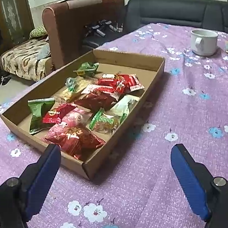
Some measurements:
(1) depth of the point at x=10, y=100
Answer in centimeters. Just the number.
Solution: 36.3
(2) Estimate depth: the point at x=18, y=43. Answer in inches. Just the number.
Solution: 107.0
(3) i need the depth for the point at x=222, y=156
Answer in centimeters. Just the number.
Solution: 20.0
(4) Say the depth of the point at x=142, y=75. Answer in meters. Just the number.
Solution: 0.382
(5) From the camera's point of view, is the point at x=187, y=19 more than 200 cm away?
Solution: Nope.
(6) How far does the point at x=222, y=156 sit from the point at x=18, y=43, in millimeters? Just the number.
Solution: 3458
